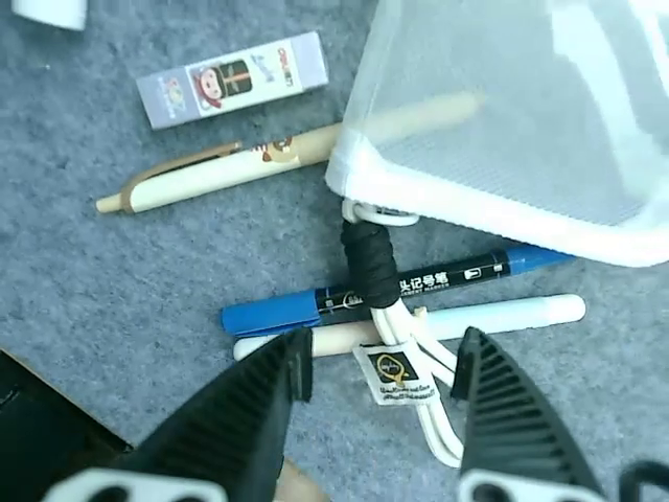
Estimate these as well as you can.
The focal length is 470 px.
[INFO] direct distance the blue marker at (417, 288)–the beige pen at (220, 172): 8.5 cm
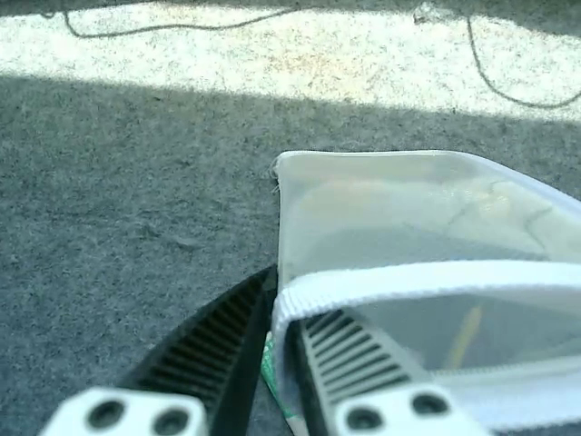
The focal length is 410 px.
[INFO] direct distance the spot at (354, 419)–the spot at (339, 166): 22.4 cm
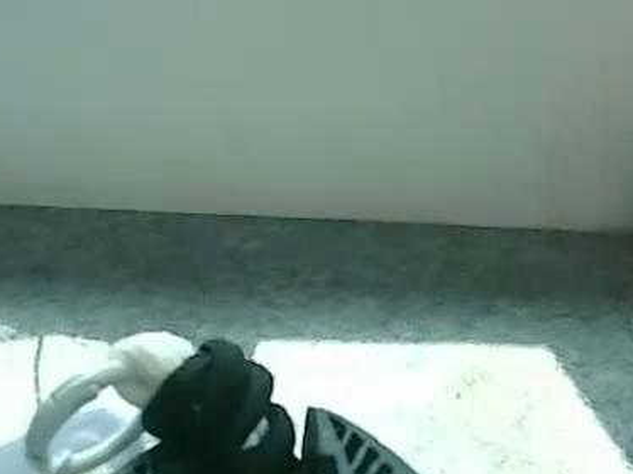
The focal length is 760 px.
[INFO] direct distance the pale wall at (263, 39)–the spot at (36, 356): 22.0 cm
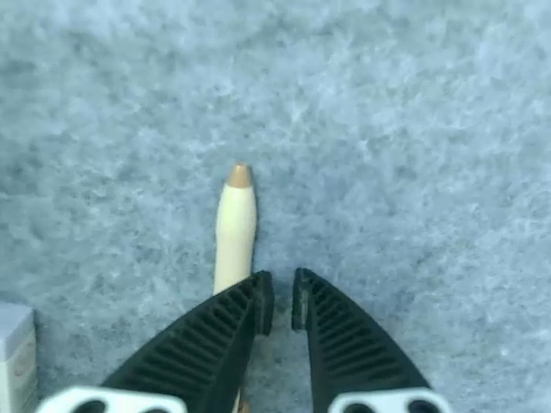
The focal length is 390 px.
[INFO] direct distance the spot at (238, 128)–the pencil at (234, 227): 2.6 cm
